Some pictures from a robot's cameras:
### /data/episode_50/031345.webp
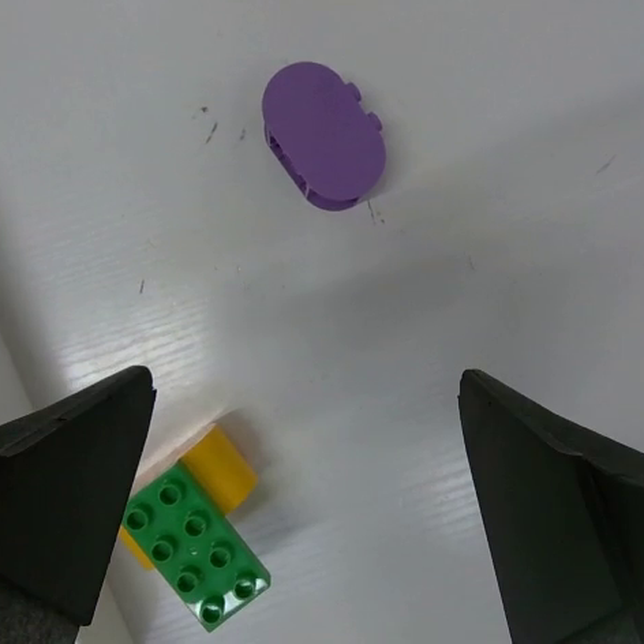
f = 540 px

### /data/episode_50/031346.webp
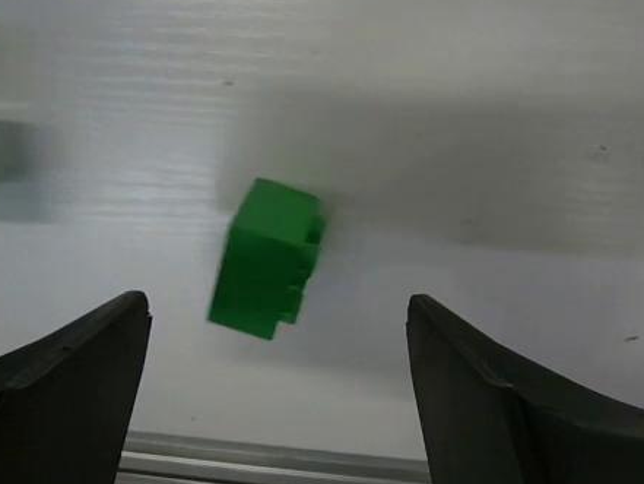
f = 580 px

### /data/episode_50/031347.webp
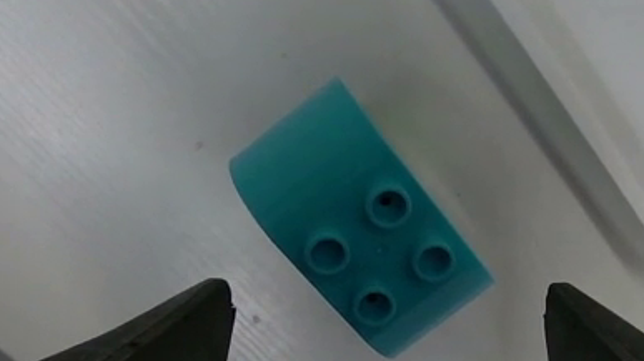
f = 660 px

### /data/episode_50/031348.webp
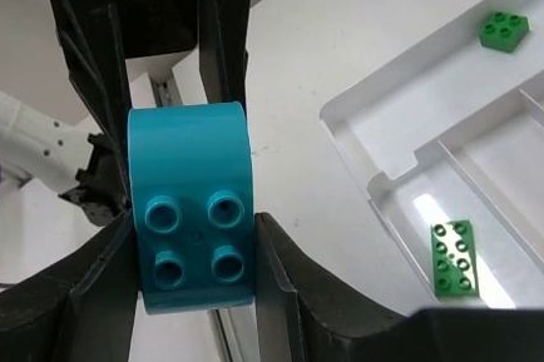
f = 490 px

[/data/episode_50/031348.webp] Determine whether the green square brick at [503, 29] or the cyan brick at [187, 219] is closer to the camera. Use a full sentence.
The nearer to the camera, of the green square brick at [503, 29] and the cyan brick at [187, 219], is the cyan brick.
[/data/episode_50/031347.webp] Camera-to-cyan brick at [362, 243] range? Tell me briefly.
The depth of the cyan brick at [362, 243] is 13.7 cm.
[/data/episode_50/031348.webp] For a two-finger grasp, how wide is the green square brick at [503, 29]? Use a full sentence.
The green square brick at [503, 29] is approximately 4.3 cm in width.
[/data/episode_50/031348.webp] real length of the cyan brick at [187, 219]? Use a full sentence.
In the real world, the longest dimension of the cyan brick at [187, 219] is about 5.7 cm.
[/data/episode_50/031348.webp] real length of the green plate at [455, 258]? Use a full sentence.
At full length, the green plate at [455, 258] measures close to 6.8 cm.
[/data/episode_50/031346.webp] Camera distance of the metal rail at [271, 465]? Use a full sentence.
The picture puts the metal rail at [271, 465] at a depth of 22.1 cm.
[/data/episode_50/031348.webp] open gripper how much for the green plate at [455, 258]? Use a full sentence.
The real width of the green plate at [455, 258] is roughly 3.3 cm.
